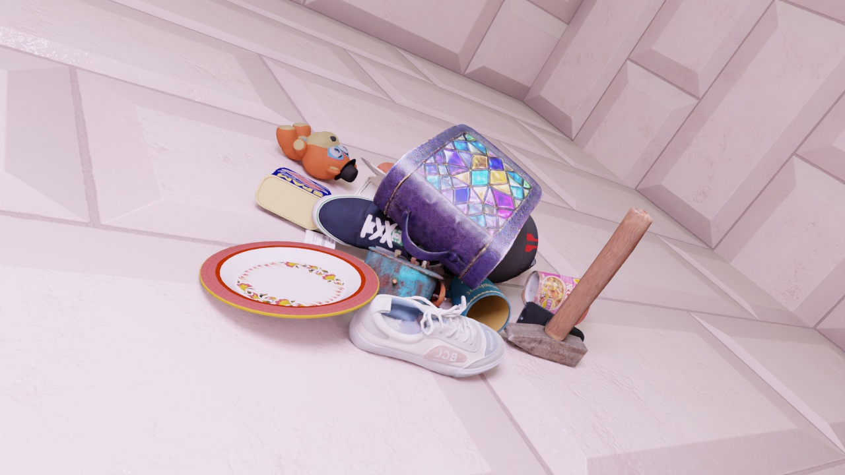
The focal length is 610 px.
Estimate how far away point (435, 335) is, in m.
0.785
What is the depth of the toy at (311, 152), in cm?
120.5
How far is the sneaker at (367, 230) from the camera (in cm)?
97.3
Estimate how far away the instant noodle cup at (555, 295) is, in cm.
119.0
